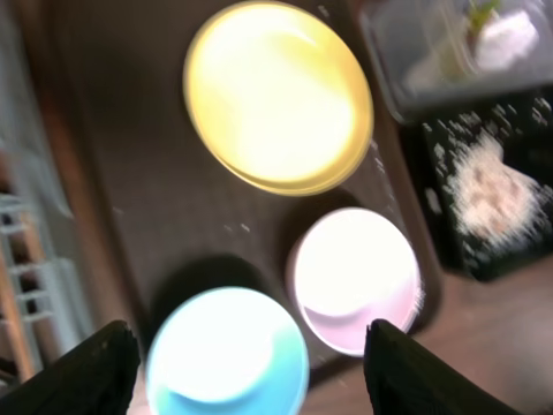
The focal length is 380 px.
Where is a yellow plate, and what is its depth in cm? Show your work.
Position in the image: (279, 102)
Edge pixels: (204, 24), (352, 172)
Size in the image = sqrt((352 - 204)^2 + (172 - 24)^2) = 209 px
True size ≈ 19.7 cm
Distance = focal length * true size / size in the image = 380 * 19.7 / 209 = 35.8 cm
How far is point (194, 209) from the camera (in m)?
0.326
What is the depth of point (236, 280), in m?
0.329
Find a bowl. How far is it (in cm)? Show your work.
Position in the image: (227, 361)
Edge pixels: (150, 351), (305, 351)
Size in the image = 305 - 150 = 155 px
True size ≈ 11.8 cm
Distance = focal length * true size / size in the image = 380 * 11.8 / 155 = 28.9 cm
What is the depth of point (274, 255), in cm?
34.3
